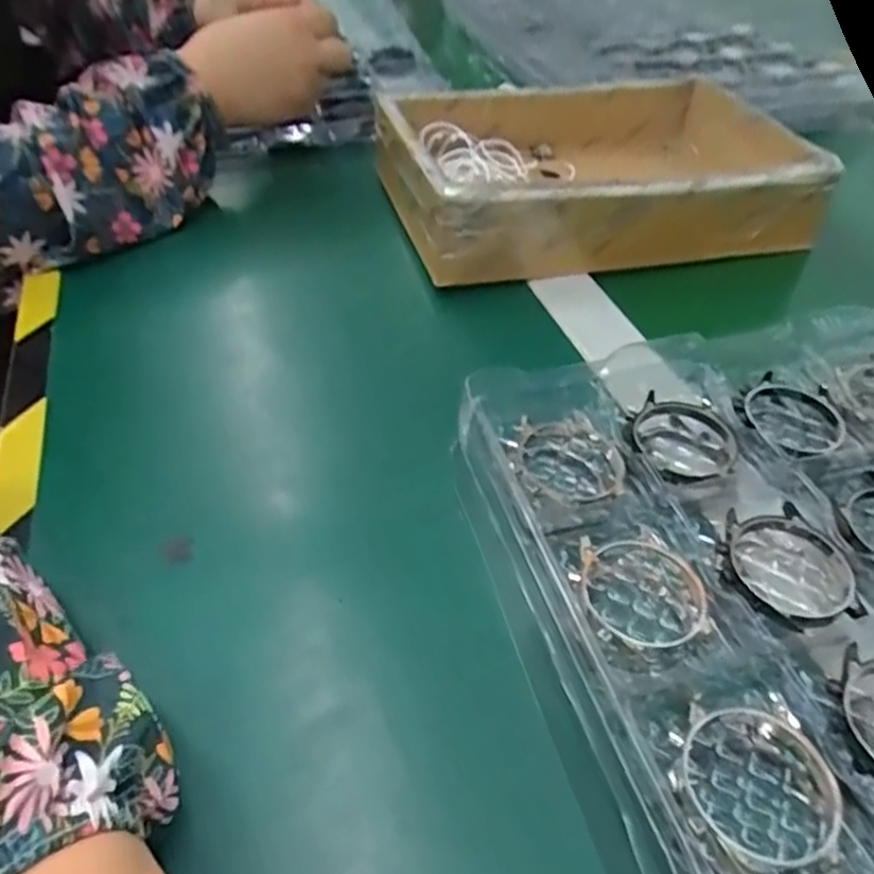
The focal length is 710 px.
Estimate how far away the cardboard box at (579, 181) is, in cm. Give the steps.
Edges: (385, 192), (841, 166)
Physical size ≈ 33.3 cm
Size in the image = √((841 - 385)² + (192 - 166)²) = 457 px
Distance = focal length × physical size / size in the image = 710 × 33.3 / 457 = 51.7 cm
